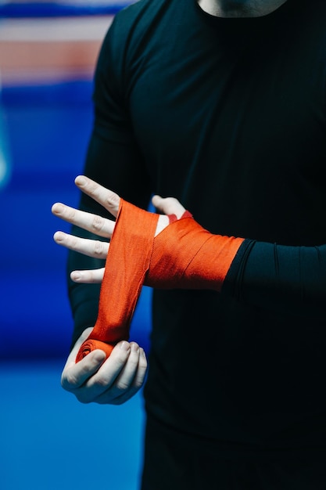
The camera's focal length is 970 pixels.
the surface at <145, 225> → the red hand wrap located at <154, 267> length: 0.06 m
the red hand wrap located at <154, 267> depth estimate: 1.31 m
viewer distance to the surface at <149, 9>: 1.51 m
depth to the surface at <248, 92>: 1.39 m
the surface at <119, 275> depth (from camera): 1.30 m
sensor-to-surface at <145, 225> distance: 1.32 m
3D distance between the surface at <248, 92> and the surface at <119, 275>: 0.33 m
